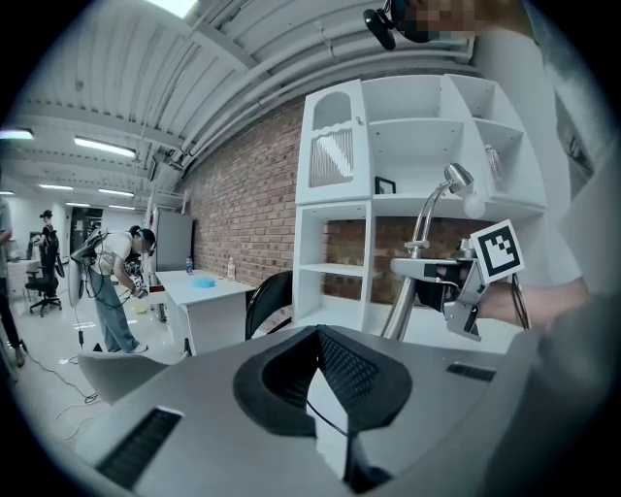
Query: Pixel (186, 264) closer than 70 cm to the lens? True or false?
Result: False.
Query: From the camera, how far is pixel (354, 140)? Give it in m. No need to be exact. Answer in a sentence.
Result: Along the camera's viewing axis, pixel (354, 140) is 0.45 m out.
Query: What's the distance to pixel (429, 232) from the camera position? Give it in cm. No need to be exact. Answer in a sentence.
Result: Along the camera's viewing axis, pixel (429, 232) is 59 cm out.
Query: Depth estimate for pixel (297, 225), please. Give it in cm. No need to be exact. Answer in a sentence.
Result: The camera is separated from pixel (297, 225) by 58 cm.
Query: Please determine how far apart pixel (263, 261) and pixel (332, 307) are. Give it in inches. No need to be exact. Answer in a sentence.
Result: The Euclidean distance from pixel (263, 261) to pixel (332, 307) measures 24 in.
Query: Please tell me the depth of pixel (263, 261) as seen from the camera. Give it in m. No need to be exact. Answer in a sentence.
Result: From the lens, pixel (263, 261) is about 1.07 m away.
